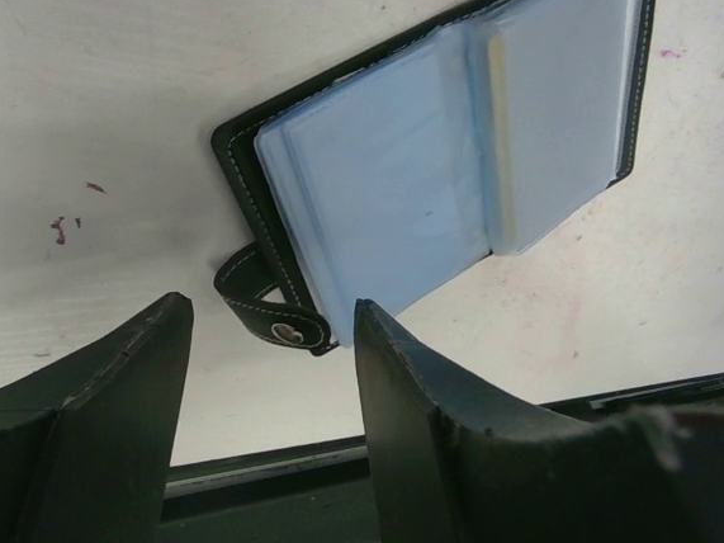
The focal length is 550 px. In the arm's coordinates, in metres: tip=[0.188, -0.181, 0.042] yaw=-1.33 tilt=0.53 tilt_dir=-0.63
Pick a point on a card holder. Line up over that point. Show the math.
Card holder: pixel (412, 165)
Where the gripper would land: (229, 245)
Error right in the picture ≈ 0.061 m
Error up in the picture ≈ 0.021 m
Picture right, in the arm's axes = (cos(yaw), sin(yaw)) = (cos(-1.33), sin(-1.33)) = (0.238, -0.971)
Picture up, in the arm's axes = (-sin(yaw), cos(yaw)) = (0.971, 0.238)
Move = error right × picture right + error up × picture up = 0.061 × (0.238, -0.971) + 0.021 × (0.971, 0.238) = (0.035, -0.054) m
Target = tip + move = (0.188, -0.181) + (0.035, -0.054) = (0.223, -0.235) m
Distance to move = √(0.035² + (-0.054)²) = 0.064 m
Lined up to begin with (within 0.02 m)? 0.064 ≥ 0.02, so no
